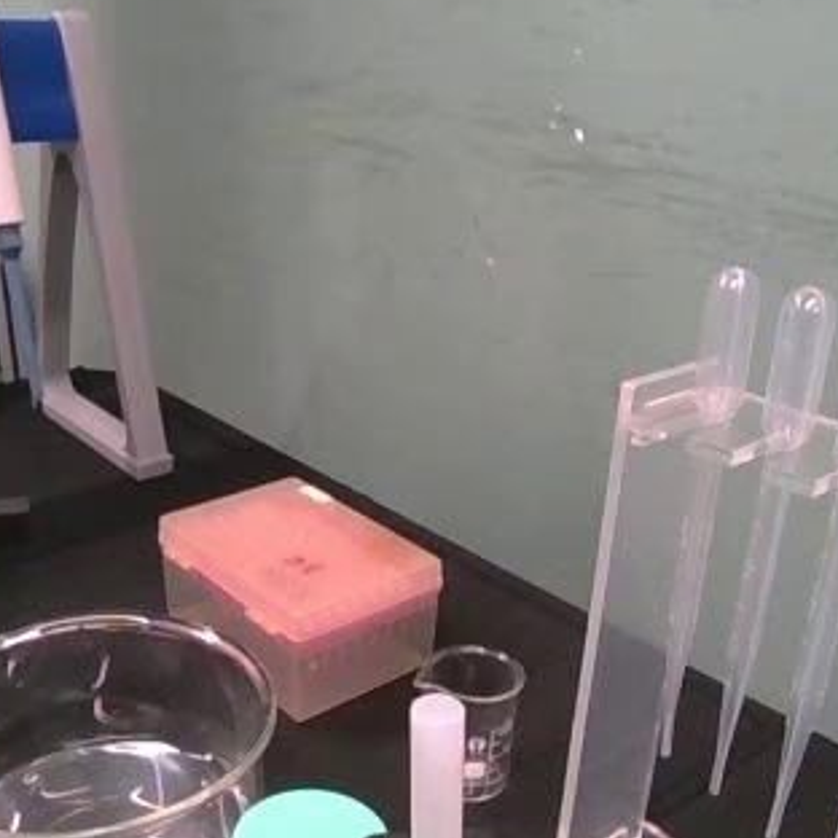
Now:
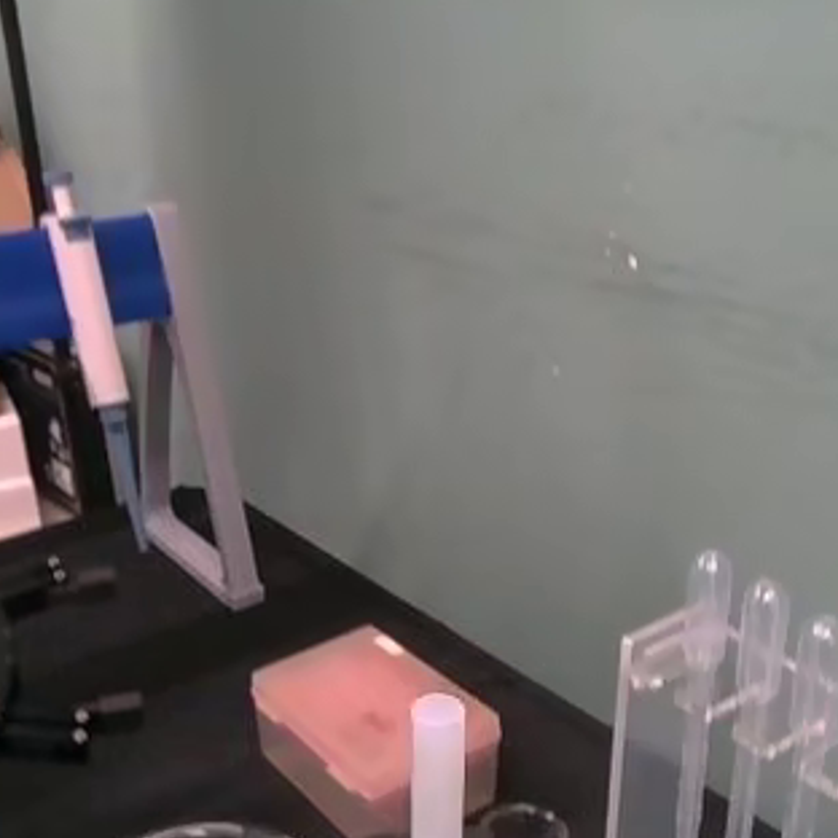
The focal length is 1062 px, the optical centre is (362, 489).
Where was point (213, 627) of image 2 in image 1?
[113, 495]
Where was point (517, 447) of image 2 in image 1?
[444, 346]
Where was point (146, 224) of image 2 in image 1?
[52, 30]
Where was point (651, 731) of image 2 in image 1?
[648, 505]
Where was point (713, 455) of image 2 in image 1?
[656, 342]
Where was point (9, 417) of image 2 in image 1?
out of view
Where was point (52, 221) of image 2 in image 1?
out of view
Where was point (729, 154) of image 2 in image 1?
[689, 8]
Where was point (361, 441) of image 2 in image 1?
[275, 350]
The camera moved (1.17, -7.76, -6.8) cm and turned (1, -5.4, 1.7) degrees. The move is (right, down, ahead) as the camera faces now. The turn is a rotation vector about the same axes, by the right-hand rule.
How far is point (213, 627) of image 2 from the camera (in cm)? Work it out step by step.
In image 1: (113, 495)
Lens distortion: small
Without the rotation = (113, 495) rotated by (-1, 5.4, -1.7) degrees = (217, 519)
Parallax in y = 519 - 627 = -108 px
Pixels from centre = 519 - 489 = 30 px
Depth = (focal length * move down - pixels from centre * move ahead) / parallax = (1062 * (-7.76) - 30 * (-6.8)) / (-108) = (-8241.12 - (-204)) / (-108) = -8037.12 / (-108) = 74.4 cm
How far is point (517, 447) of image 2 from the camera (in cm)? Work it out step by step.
In image 1: (444, 346)
Lens distortion: small
Without the rotation = (444, 346) rotated by (-1, 5.4, -1.7) degrees = (541, 359)
Parallax in y = 359 - 447 = -88 px
Pixels from centre = 359 - 489 = -130 px
Depth = (focal length * move down - pixels from centre * move ahead) / parallax = (1062 * (-7.76) - (-130) * (-6.8)) / (-88) = (-8241.12 - 884) / (-88) = -9125.12 / (-88) = 103.7 cm
